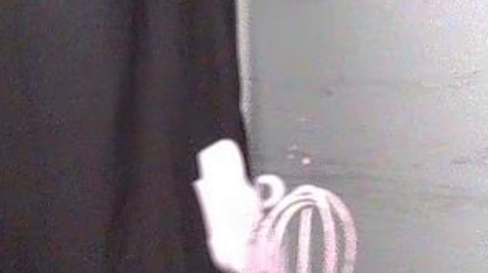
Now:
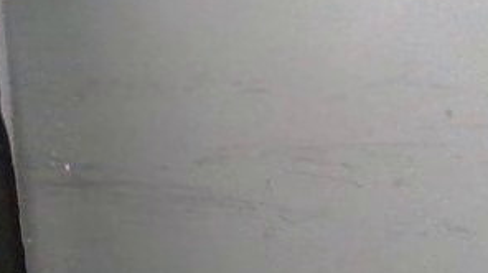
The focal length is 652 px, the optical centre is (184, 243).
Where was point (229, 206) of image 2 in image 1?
out of view
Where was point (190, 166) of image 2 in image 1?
[446, 165]
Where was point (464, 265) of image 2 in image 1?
out of view
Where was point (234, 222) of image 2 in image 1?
out of view
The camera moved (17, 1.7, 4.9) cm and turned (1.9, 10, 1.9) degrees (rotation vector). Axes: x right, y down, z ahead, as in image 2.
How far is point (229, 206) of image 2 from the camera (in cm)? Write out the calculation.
In image 1: out of view, so can't triangulate
Depth by eye ≈ 78.5 cm
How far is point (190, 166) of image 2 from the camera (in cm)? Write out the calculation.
In image 1: (446, 165)
Lens distortion: small
With the camera's turn undone = (446, 165) rotated by (-1.9, -10, -1.9) degrees = (318, 184)
Disparity in x = 318 - 190 = 128 px
Pixels from centre = 318 - 184 = 134 px
Depth = (focal length * move right - pixels from centre * move ahead) / disparity = (652 * 17 - 134 * 4.9) / 128 = (11084 - 656.6) / 128 = 10427.4 / 128 = 81.5 cm
